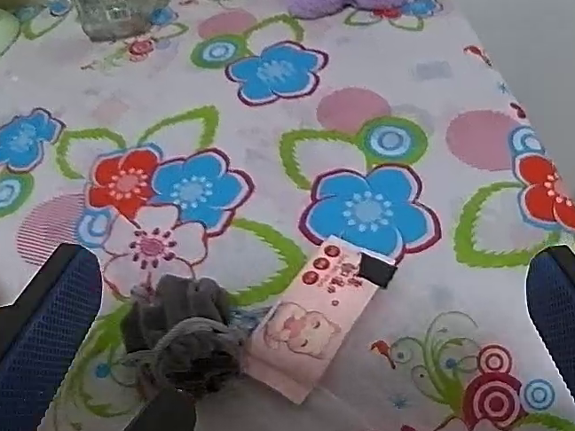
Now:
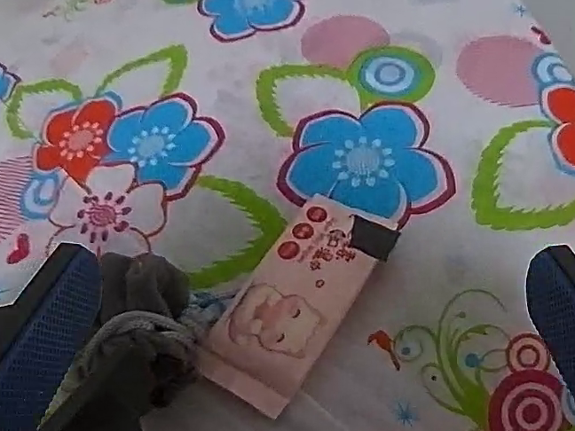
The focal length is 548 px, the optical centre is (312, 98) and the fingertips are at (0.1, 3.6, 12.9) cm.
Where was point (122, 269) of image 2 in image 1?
[182, 287]
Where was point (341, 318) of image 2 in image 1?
[349, 330]
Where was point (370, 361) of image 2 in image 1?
[372, 363]
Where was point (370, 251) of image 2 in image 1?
[374, 280]
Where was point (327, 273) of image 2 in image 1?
[340, 295]
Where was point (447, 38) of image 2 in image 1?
[440, 111]
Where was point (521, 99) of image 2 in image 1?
[498, 165]
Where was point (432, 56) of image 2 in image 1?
[426, 126]
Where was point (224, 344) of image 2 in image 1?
[260, 348]
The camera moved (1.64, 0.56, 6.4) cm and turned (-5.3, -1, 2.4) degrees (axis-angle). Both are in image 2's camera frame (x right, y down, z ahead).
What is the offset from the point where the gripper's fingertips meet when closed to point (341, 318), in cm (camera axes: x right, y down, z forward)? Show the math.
Same point in image 1: (349, 330)
Lens distortion: too large to triangulate
Depth by eye ≈ 19.0 cm
Right of the camera ≈ 1.1 cm
Down from the camera ≈ 8.1 cm
Offset = (right, down, depth) − fingertips = (1.1, 8.1, 19.0) − (0.1, 3.6, 12.9) = (1.0, 4.5, 6.1) cm
Between the fingers? no
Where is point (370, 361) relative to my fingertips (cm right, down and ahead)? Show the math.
Same point in image 1: (372, 363)
Lens distortion: too large to triangulate
Depth by eye ≈ 18.2 cm
Right of the camera ≈ 2.1 cm
Down from the camera ≈ 9.6 cm
Offset = (right, down, depth) − fingertips = (2.1, 9.6, 18.2) − (0.1, 3.6, 12.9) = (2.0, 6.0, 5.3) cm
Between the fingers? no
